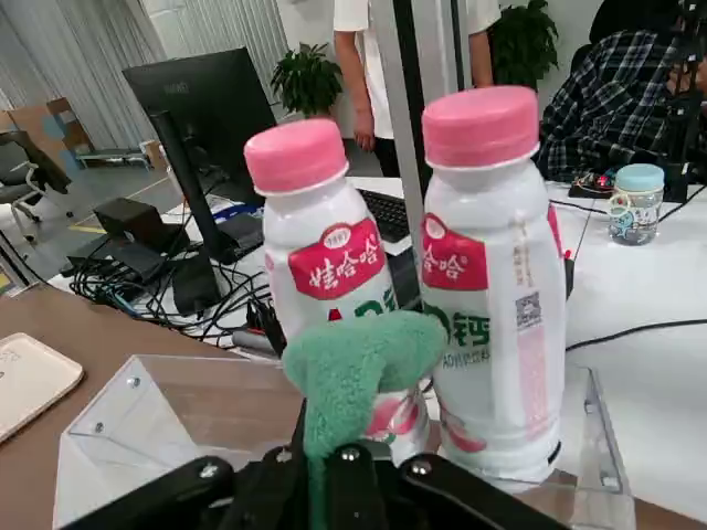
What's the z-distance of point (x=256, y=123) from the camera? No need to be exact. approx. 30 inches
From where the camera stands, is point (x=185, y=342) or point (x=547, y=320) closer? point (x=547, y=320)
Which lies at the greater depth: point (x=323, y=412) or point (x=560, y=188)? point (x=560, y=188)
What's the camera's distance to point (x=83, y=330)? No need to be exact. approx. 33 inches
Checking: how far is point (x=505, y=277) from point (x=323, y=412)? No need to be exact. approx. 3 inches
